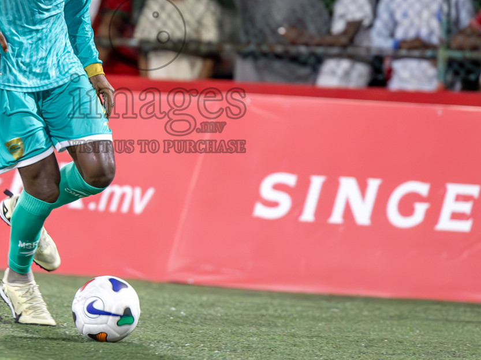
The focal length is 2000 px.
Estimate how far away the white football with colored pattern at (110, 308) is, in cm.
814.1
